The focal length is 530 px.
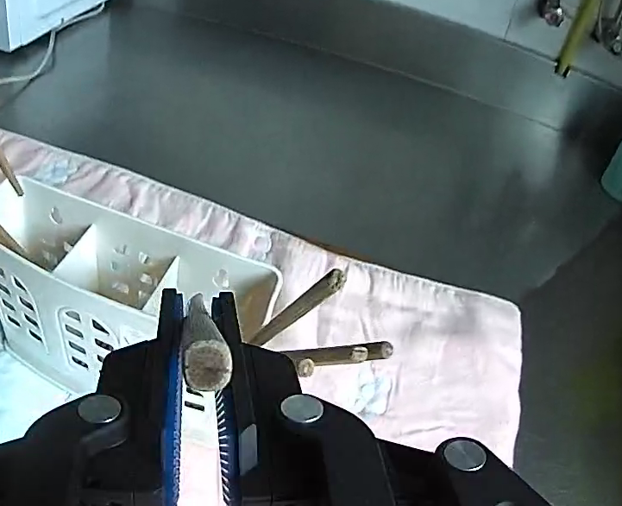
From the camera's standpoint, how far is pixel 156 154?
2.021 ft

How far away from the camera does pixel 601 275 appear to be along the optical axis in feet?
2.142

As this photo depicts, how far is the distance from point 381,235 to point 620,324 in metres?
0.341

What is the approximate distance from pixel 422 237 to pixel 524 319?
157mm

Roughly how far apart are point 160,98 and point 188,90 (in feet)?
0.172

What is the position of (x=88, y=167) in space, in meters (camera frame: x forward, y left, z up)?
(0.552, 0.248, 0.093)

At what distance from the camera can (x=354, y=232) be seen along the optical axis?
0.600m

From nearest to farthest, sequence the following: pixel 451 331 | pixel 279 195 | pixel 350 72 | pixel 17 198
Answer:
pixel 17 198 < pixel 451 331 < pixel 279 195 < pixel 350 72

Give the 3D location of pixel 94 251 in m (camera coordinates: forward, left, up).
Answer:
(0.339, 0.145, -0.001)

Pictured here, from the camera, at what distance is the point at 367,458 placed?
0.069 metres

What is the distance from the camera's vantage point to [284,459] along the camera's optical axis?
74 mm

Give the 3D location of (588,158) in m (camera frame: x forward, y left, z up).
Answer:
(0.889, -0.529, 0.151)

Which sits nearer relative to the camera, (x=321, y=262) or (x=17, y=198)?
(x=17, y=198)

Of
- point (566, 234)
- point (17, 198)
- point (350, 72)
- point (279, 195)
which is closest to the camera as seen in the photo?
point (17, 198)

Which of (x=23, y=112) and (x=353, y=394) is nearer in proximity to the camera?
(x=353, y=394)

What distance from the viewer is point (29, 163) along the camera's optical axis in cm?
53.4

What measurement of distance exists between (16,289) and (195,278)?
117mm

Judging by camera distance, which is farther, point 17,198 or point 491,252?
point 491,252

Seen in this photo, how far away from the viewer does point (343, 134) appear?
74.7cm

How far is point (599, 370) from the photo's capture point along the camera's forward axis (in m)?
0.532

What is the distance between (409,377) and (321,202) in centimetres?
24.9

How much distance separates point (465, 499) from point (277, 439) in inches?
1.15

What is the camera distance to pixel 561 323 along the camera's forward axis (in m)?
0.571
